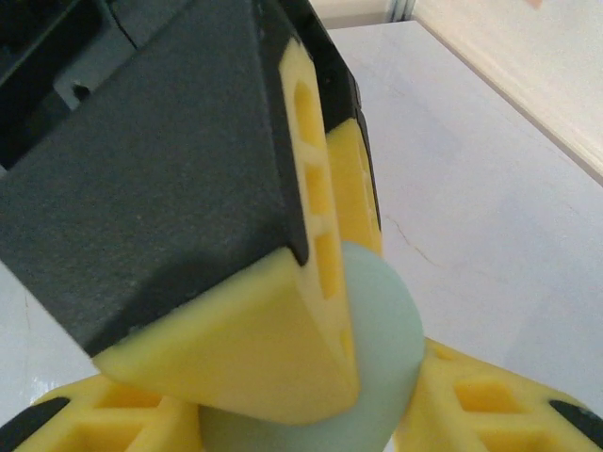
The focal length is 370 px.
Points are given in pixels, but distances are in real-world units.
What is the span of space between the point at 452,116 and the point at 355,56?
19.2 cm

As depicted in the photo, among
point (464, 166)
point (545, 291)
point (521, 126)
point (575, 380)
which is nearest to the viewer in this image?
point (575, 380)

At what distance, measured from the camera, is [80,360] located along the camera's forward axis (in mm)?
293

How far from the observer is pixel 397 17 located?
73.3 cm

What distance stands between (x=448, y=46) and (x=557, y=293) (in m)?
0.483

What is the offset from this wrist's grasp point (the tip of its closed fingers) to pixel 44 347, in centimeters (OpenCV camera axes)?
(-20.8, 6.5, 20.3)

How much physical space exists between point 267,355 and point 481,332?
1.115 ft

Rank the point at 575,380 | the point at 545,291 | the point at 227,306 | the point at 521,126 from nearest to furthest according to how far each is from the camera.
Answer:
the point at 227,306 → the point at 575,380 → the point at 545,291 → the point at 521,126

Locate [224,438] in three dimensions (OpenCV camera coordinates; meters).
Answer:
(-0.015, 0.041, 0.072)

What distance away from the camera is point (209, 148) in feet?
0.160

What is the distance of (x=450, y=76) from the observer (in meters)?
0.592

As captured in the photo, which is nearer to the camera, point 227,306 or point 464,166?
point 227,306

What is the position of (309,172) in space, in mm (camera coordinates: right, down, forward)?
(2, -8, 59)

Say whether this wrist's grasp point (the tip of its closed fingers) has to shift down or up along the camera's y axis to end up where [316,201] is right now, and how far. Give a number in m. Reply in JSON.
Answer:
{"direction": "up", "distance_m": 0.038}

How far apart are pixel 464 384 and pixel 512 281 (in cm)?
35.6

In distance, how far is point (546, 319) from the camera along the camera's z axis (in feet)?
1.146

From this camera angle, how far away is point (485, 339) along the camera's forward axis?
1.091 ft

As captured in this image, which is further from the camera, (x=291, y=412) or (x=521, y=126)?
(x=521, y=126)

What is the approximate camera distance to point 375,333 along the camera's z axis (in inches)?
2.94

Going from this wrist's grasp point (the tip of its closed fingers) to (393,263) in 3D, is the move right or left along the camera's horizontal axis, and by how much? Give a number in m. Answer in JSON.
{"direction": "right", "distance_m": 0.093}

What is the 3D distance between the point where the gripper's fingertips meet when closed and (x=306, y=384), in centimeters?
3.5

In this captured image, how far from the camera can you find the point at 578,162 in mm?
496

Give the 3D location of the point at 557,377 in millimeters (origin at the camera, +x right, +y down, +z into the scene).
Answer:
(223, 131, 318)

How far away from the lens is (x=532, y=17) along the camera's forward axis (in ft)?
1.681

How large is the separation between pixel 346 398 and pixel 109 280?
44 mm

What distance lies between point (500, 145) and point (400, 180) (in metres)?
0.171

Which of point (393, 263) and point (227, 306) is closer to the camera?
point (227, 306)
